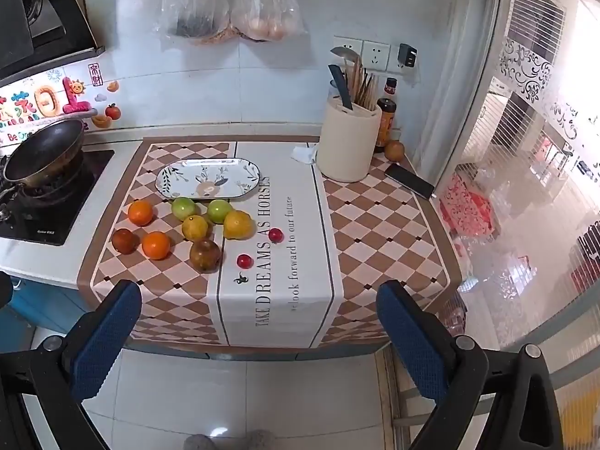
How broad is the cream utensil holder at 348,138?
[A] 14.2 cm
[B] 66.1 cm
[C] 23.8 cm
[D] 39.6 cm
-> A
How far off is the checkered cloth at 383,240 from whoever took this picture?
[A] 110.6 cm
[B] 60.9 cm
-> B
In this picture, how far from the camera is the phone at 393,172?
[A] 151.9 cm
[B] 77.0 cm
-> B
